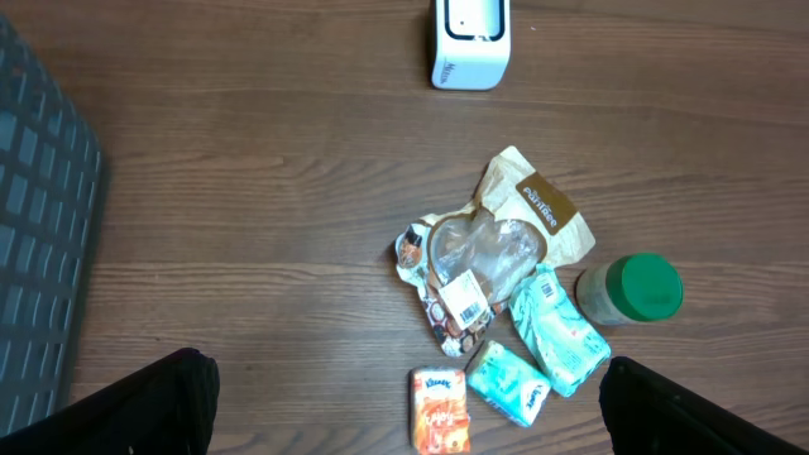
### If this photo were rotated 180 degrees, would the green-lidded jar end up left of centre?
Yes

### To centre the teal packet seen at (x=569, y=348) in the photo, should the camera be panned right or left?
Right

### For the teal packet seen at (x=569, y=348) to come late in a sideways sweep across the picture, which side should the sweep start on, left or right?
Left

### Which direction, left or right, do you sweep the green-lidded jar to get it farther from the gripper, as the camera sees it?
Right

